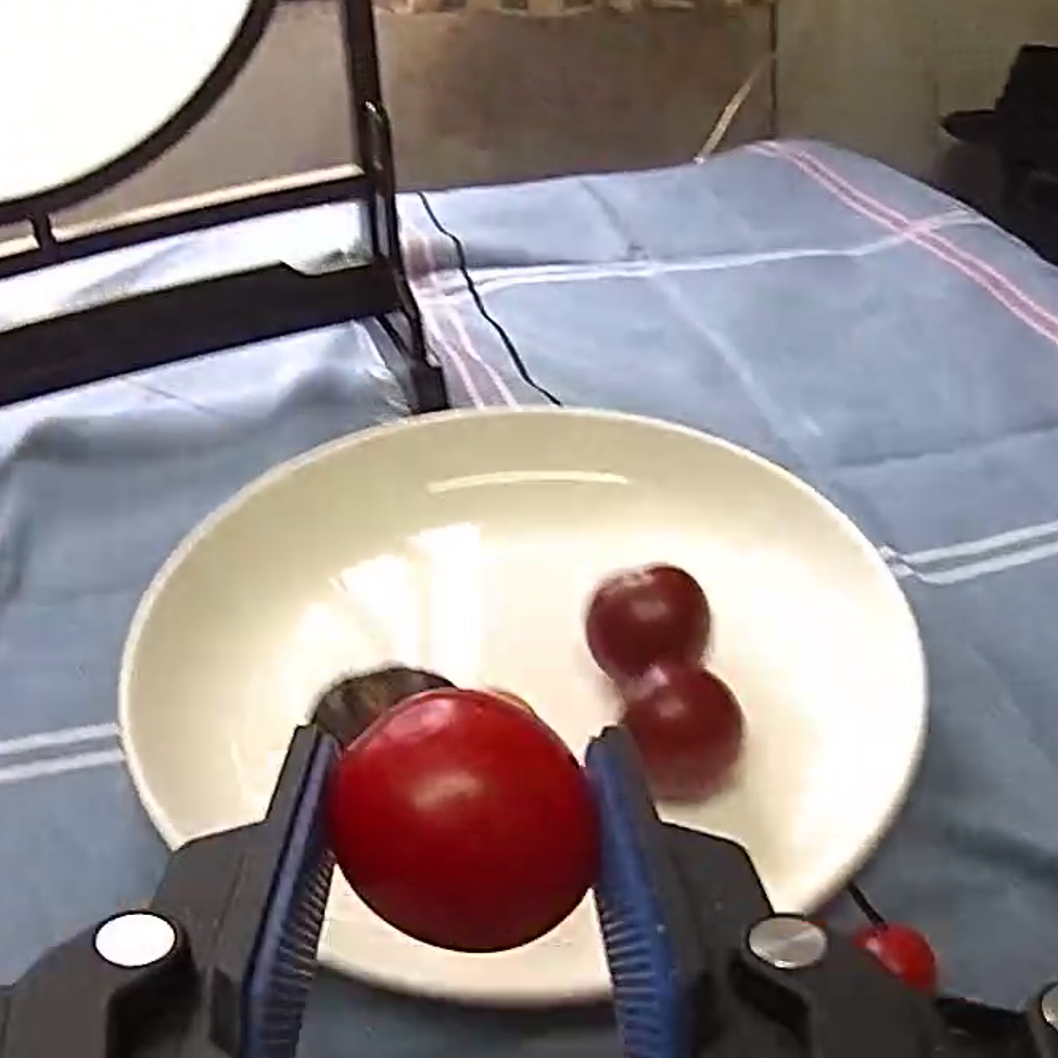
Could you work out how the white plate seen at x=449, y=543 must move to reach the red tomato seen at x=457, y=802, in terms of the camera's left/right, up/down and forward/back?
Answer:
Right 0.3 centimetres, then down 2.0 centimetres, then back 27.7 centimetres
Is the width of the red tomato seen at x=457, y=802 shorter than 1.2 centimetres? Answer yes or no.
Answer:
No
